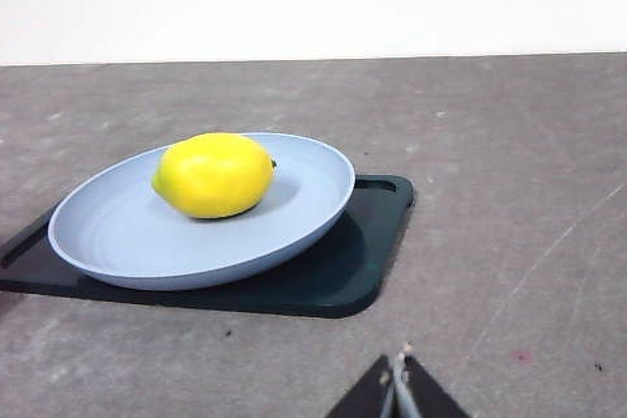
Rotate the picture 90 degrees clockwise: which edge, top or bottom, is the plate @ column 114, row 229 now closer to? Answer: top
Is the lemon closest to the left or right edge of the photo? Answer: left
To approach the lemon, should a gripper at the image's centre head right or left in the picture? Answer: left
